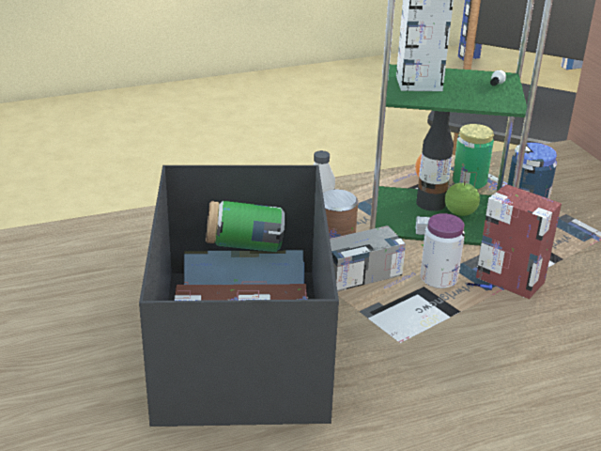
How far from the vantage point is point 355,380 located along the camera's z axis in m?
1.348

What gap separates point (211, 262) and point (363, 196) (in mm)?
482

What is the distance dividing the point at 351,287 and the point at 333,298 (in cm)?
37.5

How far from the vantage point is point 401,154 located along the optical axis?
3.449 metres

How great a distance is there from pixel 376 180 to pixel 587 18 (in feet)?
4.681

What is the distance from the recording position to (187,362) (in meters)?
1.193

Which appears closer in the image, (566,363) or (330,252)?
(330,252)

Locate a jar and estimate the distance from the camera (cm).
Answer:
(473, 155), 181.7 cm

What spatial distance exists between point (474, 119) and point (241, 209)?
140.5 centimetres

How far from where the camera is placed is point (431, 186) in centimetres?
174.4

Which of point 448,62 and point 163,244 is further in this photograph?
point 448,62

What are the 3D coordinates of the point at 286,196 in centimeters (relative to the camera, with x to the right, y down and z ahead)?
(-2.3, -4.9, 149.8)

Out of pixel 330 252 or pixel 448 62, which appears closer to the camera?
pixel 330 252

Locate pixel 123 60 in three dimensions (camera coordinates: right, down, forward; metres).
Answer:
(-0.779, -0.726, 3.867)

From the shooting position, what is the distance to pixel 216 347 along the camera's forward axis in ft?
3.877

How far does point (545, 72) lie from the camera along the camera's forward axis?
13.849 ft

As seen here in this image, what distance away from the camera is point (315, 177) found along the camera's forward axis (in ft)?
4.858

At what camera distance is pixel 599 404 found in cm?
131.7
